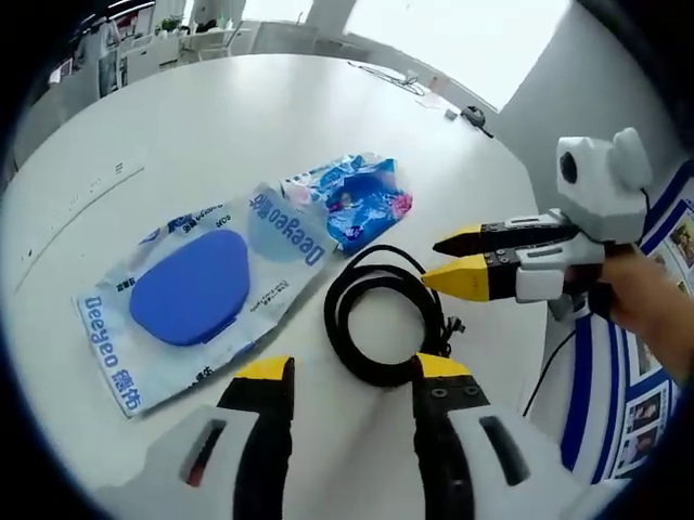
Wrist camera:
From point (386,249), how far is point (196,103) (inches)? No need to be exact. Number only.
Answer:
17
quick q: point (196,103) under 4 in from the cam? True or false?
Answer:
false
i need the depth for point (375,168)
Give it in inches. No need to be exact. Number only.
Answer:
10
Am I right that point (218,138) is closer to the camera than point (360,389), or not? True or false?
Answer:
false
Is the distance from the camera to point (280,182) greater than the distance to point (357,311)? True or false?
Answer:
true
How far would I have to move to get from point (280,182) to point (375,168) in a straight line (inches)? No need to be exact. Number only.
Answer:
4
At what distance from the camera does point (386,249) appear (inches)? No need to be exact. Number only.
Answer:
9
